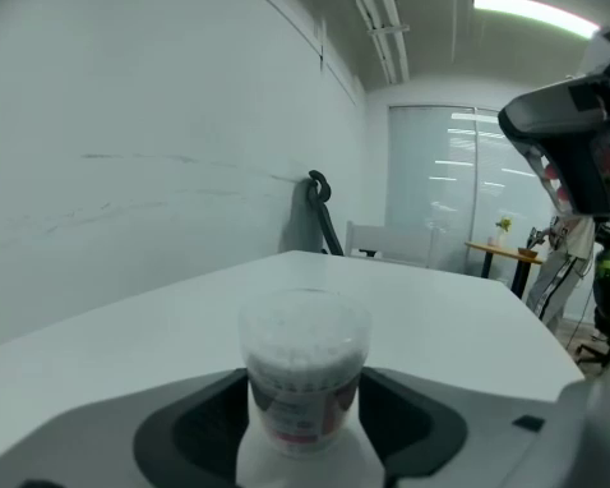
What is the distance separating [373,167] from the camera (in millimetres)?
2364

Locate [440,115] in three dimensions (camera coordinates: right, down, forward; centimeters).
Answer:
(163.0, -163.7, 191.2)

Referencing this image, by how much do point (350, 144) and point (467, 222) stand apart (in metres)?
1.655

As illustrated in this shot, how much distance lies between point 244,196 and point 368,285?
634mm

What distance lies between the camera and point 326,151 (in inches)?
54.12

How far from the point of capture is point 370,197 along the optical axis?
7.968 ft

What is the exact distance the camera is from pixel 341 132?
1.598 metres

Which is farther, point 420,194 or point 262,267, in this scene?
point 420,194

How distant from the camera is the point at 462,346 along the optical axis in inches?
5.97

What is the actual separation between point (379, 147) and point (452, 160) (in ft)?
2.956

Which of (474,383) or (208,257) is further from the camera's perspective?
(208,257)

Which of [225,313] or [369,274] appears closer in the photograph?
[225,313]

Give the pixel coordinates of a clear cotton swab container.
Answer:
(304,344)

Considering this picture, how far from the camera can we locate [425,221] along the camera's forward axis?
2180 mm

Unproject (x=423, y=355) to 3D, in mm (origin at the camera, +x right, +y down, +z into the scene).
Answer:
(115, 104, 147)

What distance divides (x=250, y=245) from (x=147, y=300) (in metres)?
0.583

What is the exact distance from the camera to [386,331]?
0.192 m

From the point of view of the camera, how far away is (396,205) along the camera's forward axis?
2.324m
